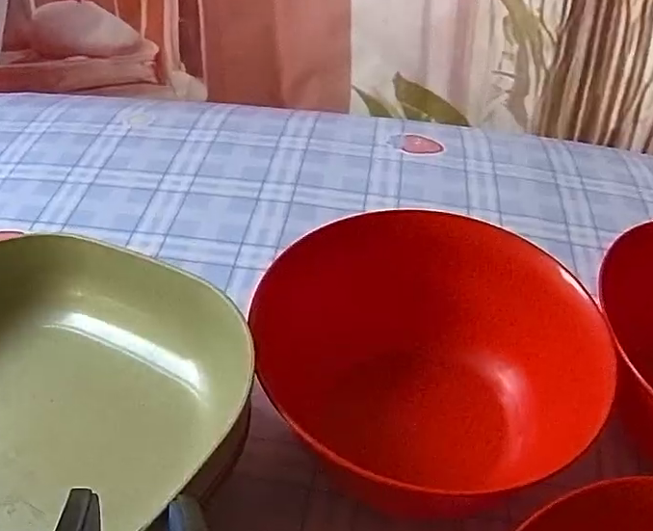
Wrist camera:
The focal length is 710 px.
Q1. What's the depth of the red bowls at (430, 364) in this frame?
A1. roughly 27.9 centimeters

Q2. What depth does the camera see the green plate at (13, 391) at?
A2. roughly 22.1 centimeters

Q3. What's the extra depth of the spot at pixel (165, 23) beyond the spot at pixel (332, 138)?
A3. roughly 11.6 centimeters

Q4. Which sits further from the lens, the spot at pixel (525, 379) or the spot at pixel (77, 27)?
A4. the spot at pixel (77, 27)

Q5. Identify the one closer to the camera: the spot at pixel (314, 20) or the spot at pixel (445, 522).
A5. the spot at pixel (445, 522)

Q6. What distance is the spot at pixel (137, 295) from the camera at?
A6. roughly 23.7 centimeters

